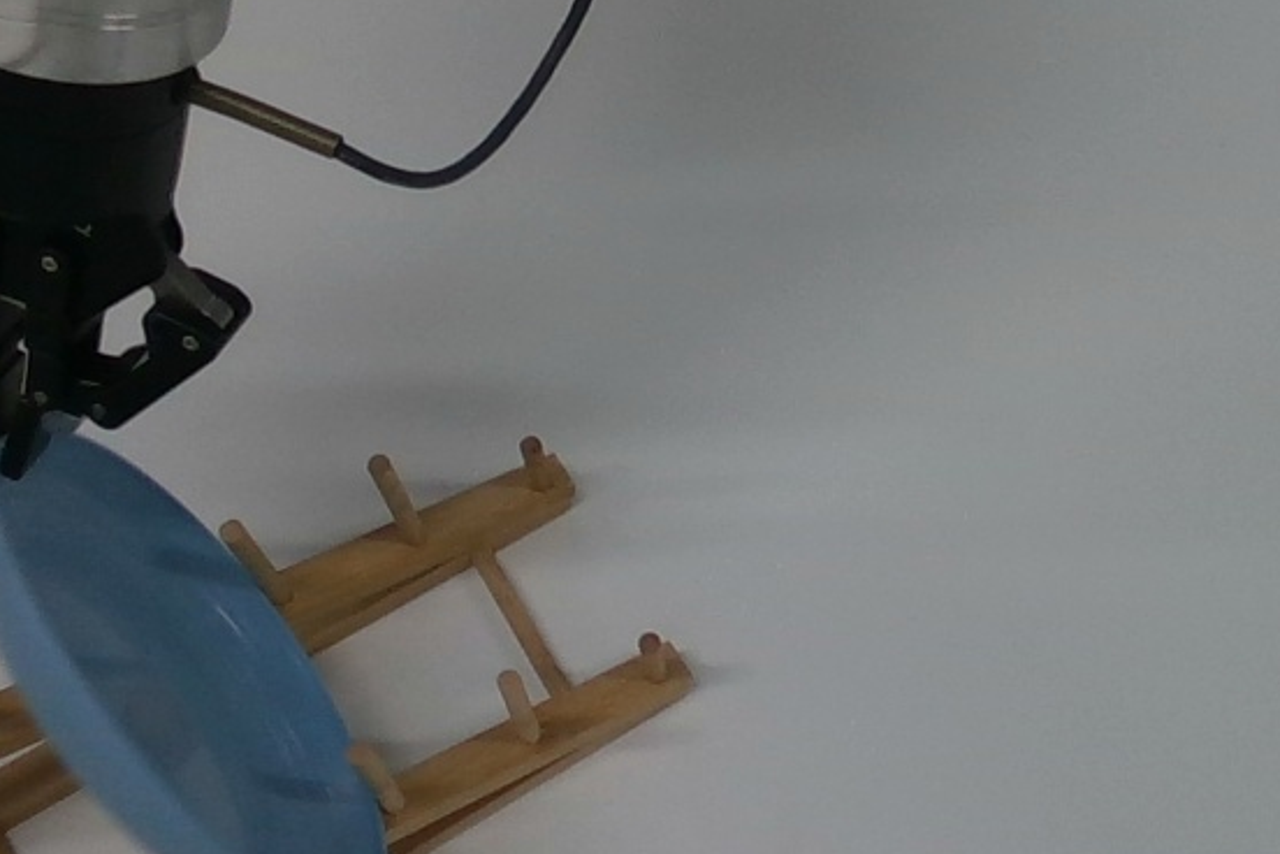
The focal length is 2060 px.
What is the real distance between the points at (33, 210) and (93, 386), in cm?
8.4
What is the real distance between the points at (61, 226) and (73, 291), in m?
0.04
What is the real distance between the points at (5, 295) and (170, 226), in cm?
5.7
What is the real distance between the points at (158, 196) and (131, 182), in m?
0.02
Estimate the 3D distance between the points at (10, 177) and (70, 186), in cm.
1.6
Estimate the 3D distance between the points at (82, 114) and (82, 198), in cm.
3.0
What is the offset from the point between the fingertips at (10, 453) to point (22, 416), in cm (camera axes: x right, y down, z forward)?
1.5, -1.3, -2.7
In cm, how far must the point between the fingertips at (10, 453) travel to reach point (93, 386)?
6.5
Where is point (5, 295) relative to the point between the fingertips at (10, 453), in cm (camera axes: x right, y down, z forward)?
2.2, -5.0, -5.5
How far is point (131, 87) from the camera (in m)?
0.57
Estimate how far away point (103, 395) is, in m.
0.65
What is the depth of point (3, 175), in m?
0.57
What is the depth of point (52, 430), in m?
0.67
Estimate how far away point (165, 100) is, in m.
0.58
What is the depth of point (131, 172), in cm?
58.4
